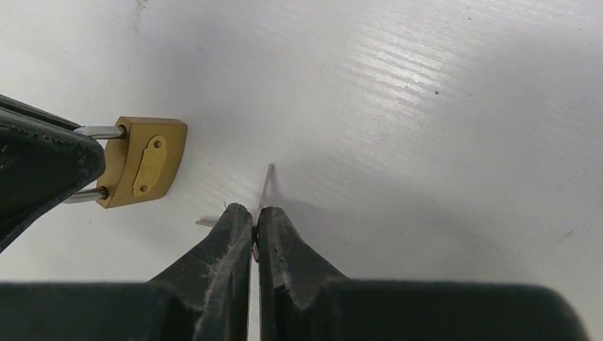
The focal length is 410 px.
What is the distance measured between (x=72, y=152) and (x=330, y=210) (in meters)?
0.09

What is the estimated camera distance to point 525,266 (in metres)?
0.13

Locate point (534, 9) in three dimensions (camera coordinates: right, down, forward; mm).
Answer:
(67, -47, 124)

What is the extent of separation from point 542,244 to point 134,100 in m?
0.17

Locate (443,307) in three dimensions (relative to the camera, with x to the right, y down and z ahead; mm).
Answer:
(11, 11, 34)

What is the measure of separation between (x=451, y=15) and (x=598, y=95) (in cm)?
4.6

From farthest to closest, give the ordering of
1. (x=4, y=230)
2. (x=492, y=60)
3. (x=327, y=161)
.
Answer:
(x=327, y=161)
(x=492, y=60)
(x=4, y=230)

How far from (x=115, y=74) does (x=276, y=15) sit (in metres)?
0.08

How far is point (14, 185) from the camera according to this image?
0.11m

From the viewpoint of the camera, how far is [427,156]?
5.47 inches

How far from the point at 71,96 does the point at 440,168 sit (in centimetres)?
17.1

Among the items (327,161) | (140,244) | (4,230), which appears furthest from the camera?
(140,244)

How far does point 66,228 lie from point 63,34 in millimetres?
99

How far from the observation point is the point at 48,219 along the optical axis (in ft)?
0.68

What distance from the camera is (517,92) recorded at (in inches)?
5.04

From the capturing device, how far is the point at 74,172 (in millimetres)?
124

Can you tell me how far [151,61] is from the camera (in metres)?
0.17

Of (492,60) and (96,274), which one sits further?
(96,274)

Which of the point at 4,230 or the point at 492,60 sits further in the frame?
the point at 492,60

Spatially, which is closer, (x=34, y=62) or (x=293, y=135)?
(x=293, y=135)

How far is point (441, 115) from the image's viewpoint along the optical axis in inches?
5.36

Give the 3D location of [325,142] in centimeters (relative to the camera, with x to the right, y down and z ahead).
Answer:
(0.8, -1.0, 15.0)

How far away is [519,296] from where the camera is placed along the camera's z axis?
0.04 m
